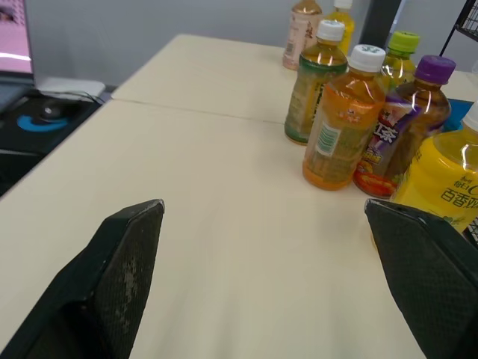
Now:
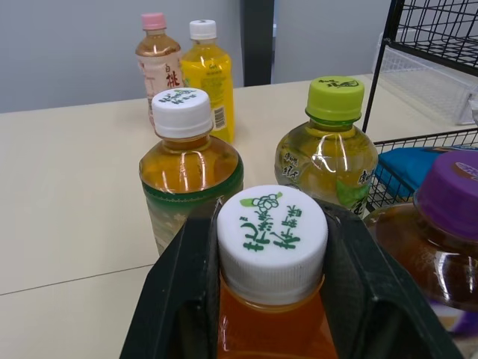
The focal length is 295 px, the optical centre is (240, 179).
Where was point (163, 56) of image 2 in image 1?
[309, 15]
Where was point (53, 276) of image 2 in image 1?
[224, 112]
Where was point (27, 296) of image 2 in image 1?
[213, 115]
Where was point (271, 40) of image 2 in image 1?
[390, 25]
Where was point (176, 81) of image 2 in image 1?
[311, 34]
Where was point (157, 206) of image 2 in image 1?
[305, 70]
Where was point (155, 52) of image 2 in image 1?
[304, 12]
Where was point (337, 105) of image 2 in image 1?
[403, 44]
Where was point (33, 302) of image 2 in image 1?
[216, 118]
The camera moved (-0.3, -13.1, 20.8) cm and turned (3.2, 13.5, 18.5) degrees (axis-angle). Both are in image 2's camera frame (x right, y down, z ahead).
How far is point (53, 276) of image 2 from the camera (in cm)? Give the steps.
Same point in image 1: (224, 112)
Lens distortion: small
With the camera's turn undone = (224, 112) rotated by (-3.2, -13.5, -18.5) degrees = (135, 146)
Disparity in y = 146 - 276 = -130 px
Pixels from centre = 146 - 179 = -33 px
Depth = (focal length · move down - pixels from centre · move ahead) / disparity = (295 · (-13.1) - (-33) · 20.8) / (-130) = (-3864.5 - (-686.4)) / (-130) = -3178.1 / (-130) = 24.4 cm
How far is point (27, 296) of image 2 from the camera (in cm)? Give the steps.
Same point in image 1: (213, 115)
Lens distortion: small
With the camera's turn undone = (213, 115) rotated by (-3.2, -13.5, -18.5) degrees = (124, 153)
Disparity in y = 153 - 296 = -143 px
Pixels from centre = 153 - 179 = -26 px
Depth = (focal length · move down - pixels from centre · move ahead) / disparity = (295 · (-13.1) - (-26) · 20.8) / (-143) = (-3864.5 - (-540.8)) / (-143) = -3323.7 / (-143) = 23.2 cm
